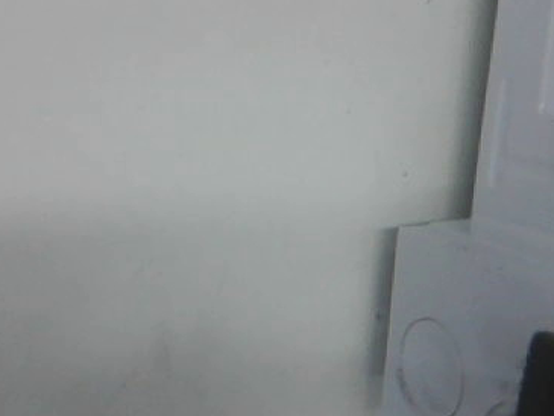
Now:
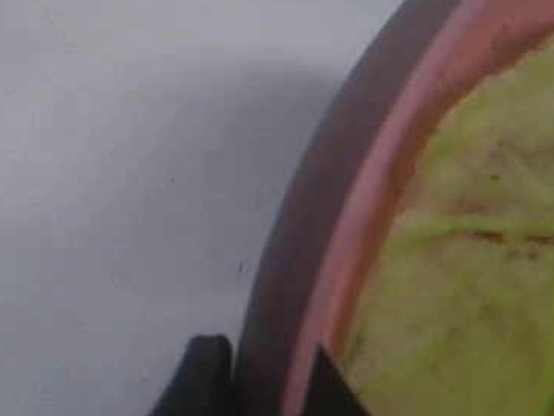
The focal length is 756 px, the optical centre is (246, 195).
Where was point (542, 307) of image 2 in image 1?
out of view
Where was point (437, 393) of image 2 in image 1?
out of view
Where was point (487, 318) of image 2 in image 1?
out of view
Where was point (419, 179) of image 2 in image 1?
out of view
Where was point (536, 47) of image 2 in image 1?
out of view
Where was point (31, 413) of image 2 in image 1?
out of view
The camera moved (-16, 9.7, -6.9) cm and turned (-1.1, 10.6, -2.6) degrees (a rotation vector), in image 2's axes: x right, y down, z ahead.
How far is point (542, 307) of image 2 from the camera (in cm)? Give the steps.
Same point in image 1: out of view, so can't triangulate
Estimated depth ≈ 13.6 cm
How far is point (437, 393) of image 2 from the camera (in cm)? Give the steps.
Same point in image 1: out of view, so can't triangulate
Estimated depth ≈ 13.0 cm
